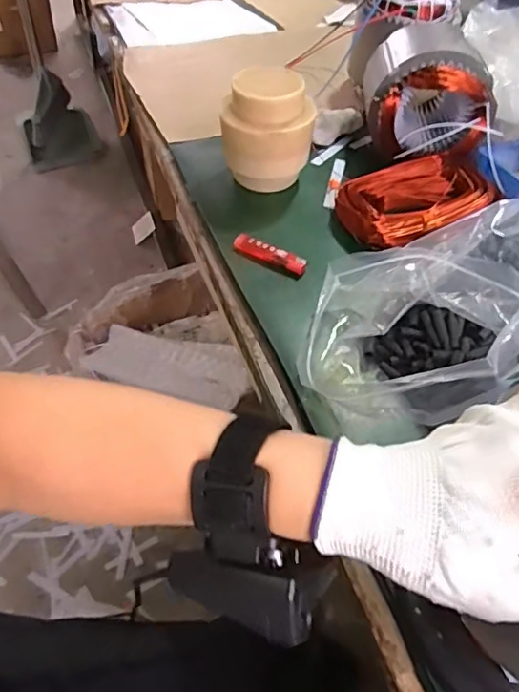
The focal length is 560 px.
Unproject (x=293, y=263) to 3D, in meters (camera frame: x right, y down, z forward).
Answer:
(0.036, -0.094, 0.598)

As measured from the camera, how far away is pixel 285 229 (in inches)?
25.77

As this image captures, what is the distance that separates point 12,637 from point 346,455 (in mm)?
407

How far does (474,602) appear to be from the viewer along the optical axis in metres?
0.23

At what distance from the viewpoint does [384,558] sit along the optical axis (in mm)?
238

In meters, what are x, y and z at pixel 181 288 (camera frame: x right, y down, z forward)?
(-0.190, -0.152, 1.353)

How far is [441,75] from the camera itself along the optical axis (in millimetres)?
653

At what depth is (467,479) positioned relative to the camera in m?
0.23

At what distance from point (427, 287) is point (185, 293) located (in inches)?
36.21

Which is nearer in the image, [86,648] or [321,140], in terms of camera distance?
[86,648]

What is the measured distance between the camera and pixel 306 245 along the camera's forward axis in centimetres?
63.5

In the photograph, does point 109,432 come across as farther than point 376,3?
No

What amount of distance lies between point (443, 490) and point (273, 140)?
511 millimetres

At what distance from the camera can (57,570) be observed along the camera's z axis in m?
1.19

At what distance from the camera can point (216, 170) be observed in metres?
0.77

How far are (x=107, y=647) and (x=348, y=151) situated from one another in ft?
2.17

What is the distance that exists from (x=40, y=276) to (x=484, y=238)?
5.473ft

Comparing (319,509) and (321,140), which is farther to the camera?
(321,140)

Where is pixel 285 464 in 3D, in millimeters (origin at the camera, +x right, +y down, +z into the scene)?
(11, 50, 256)

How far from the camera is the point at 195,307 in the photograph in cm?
138.6

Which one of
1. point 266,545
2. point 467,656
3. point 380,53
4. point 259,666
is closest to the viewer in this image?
point 266,545

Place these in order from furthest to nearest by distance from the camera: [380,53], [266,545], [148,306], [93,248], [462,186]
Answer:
1. [93,248]
2. [148,306]
3. [380,53]
4. [462,186]
5. [266,545]

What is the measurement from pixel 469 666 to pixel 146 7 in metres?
1.38
